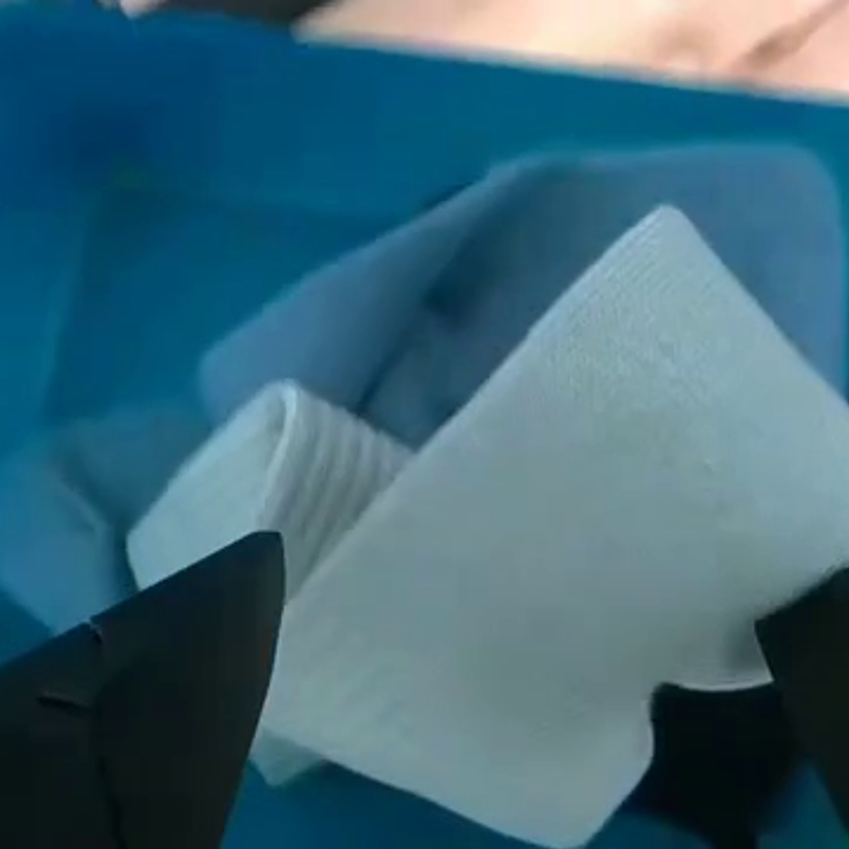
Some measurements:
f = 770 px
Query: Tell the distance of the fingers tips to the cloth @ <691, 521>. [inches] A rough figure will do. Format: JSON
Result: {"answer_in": 1}
